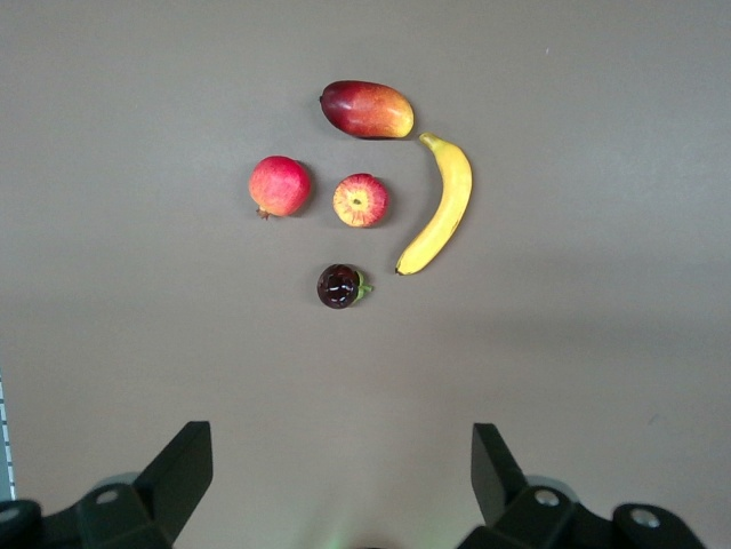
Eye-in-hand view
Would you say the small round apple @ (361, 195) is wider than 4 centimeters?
Yes
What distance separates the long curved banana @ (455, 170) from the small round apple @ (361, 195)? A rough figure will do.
12 centimeters
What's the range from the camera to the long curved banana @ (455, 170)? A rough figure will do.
57 centimeters
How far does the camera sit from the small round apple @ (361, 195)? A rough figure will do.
56 centimeters
